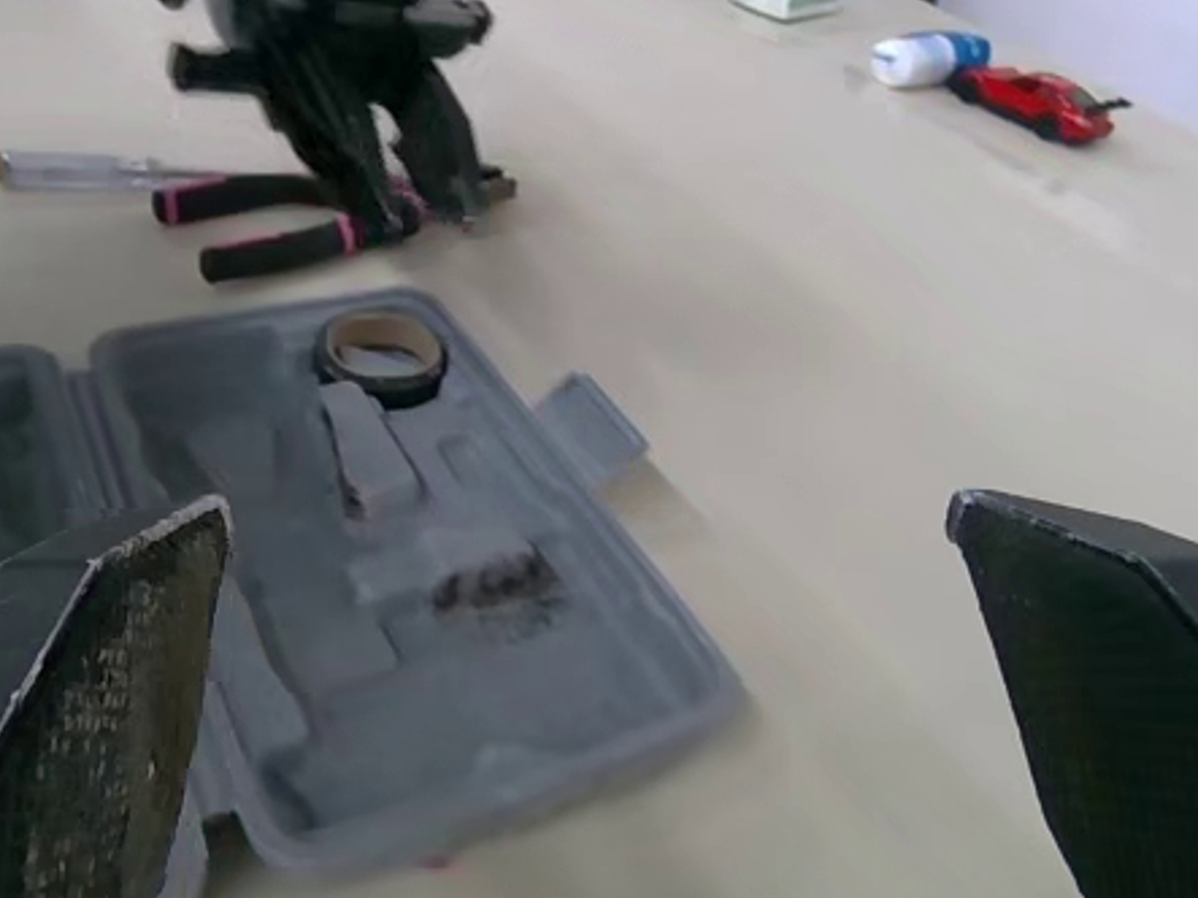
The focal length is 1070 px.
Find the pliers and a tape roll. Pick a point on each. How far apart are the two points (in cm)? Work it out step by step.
Pliers: pixel (214, 196), depth ≈ 43.9 cm
Tape roll: pixel (355, 342), depth ≈ 36.0 cm
Gap across the image ≈ 9.7 cm
Depth gap = 43.9 − 36.0 = 7.9 cm
Total distance = √(gap across the image² + depth gap²) = √(9.7² + 7.9²) = 12.5 cm
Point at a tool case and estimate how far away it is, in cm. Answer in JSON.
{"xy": [450, 647], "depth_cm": 26.7}
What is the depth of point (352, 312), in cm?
36.1
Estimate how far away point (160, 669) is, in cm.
8.3
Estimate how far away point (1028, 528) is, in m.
0.09
